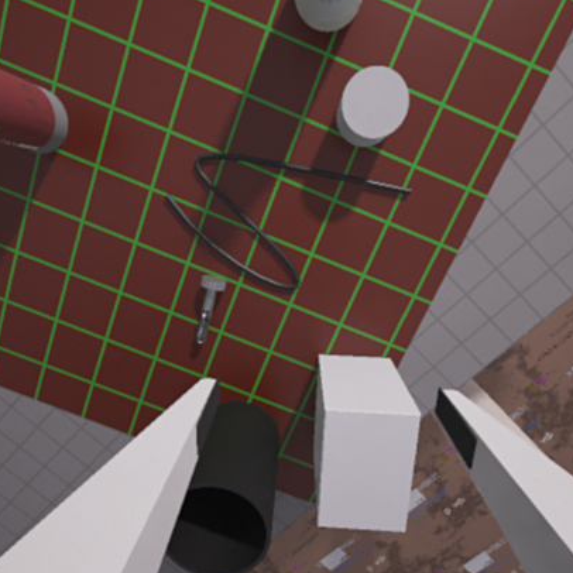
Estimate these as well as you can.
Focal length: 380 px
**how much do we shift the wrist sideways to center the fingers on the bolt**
The left-right offset of the bolt with respect to the end effector is 7.9 centimeters to the left.

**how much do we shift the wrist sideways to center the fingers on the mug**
The left-right offset of the mug with respect to the end effector is 6.6 centimeters to the left.

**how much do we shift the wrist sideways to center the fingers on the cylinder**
The left-right offset of the cylinder with respect to the end effector is 3.6 centimeters to the right.

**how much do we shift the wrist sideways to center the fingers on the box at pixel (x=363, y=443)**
The left-right offset of the box with respect to the end effector is 3.3 centimeters to the right.

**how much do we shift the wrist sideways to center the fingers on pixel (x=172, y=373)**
The left-right offset of pixel (x=172, y=373) with respect to the end effector is 11.6 centimeters to the left.

